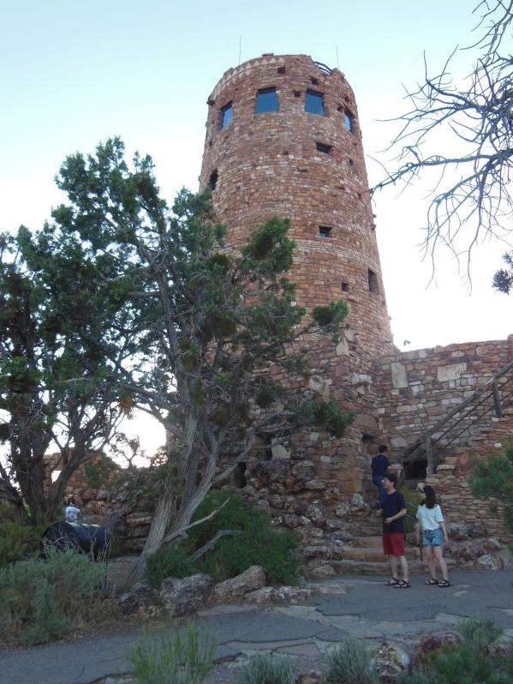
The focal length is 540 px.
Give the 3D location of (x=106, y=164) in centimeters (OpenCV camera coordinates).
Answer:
(-223, -264, 800)

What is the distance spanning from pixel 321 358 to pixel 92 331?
487 centimetres

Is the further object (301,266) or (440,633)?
(301,266)

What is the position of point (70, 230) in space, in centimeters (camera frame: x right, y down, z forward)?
(-274, -165, 793)

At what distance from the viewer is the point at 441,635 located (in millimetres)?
3693

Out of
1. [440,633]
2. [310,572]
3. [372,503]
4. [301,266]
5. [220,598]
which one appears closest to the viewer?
[440,633]

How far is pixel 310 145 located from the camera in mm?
15194

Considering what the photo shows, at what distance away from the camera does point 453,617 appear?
4870 mm

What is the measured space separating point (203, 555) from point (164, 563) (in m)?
0.92

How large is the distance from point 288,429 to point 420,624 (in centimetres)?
453

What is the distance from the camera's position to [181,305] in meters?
8.20

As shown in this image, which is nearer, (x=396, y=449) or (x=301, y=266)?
(x=396, y=449)

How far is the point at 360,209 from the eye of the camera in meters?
15.2

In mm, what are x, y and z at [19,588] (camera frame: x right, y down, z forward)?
(-2300, 2386, 5195)

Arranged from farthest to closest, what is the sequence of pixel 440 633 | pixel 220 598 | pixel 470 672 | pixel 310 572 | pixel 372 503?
1. pixel 372 503
2. pixel 310 572
3. pixel 220 598
4. pixel 440 633
5. pixel 470 672

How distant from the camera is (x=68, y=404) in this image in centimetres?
712

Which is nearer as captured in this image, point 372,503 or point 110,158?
point 110,158

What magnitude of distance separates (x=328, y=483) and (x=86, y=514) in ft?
17.9

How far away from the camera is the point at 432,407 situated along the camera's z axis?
1069 centimetres

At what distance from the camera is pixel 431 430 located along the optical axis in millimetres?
9630

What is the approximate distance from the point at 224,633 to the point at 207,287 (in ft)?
14.8

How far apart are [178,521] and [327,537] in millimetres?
2939

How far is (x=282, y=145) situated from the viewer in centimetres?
1507
